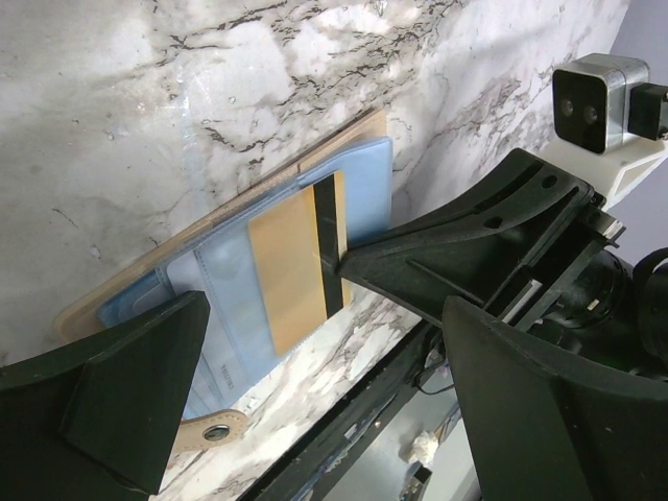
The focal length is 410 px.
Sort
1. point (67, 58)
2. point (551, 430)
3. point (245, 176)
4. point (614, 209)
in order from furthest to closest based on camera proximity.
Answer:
1. point (614, 209)
2. point (245, 176)
3. point (67, 58)
4. point (551, 430)

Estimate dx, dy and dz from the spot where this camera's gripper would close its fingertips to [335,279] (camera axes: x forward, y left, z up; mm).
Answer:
(65, -6, 6)

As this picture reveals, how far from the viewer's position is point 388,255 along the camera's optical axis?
21.0cm

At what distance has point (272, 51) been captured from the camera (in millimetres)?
139

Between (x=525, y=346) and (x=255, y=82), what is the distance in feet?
0.382

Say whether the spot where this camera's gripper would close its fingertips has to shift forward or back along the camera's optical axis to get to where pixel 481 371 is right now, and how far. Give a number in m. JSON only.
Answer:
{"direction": "back", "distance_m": 0.042}

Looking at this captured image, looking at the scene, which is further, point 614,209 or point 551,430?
point 614,209

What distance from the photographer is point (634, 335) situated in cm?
24.8

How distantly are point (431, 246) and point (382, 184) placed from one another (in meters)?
0.042

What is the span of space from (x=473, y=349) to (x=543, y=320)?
0.174 m

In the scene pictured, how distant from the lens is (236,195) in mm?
155

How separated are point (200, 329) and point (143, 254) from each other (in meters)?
0.032

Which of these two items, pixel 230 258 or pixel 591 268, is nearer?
pixel 230 258

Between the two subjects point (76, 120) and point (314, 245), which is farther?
point (314, 245)

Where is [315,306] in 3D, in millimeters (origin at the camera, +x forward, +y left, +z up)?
(211, 11, -26)

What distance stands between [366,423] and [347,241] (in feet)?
0.883

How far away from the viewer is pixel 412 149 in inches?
9.50

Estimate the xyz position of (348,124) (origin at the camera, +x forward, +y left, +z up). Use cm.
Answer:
(18.7, -0.5, 6.0)

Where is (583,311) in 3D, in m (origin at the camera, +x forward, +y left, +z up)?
(0.235, -0.143, -0.032)

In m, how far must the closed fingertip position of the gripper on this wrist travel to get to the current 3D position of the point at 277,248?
0.036

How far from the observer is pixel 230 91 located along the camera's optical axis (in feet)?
0.438

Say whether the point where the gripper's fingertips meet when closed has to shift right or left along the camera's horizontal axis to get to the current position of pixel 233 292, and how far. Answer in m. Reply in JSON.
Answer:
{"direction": "left", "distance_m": 0.035}

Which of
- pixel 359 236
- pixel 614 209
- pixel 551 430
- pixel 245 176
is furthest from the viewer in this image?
pixel 614 209

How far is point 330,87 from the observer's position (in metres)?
0.167

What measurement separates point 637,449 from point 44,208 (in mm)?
134

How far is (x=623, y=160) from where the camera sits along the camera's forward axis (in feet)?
0.661

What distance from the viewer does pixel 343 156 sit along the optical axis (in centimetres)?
17.8
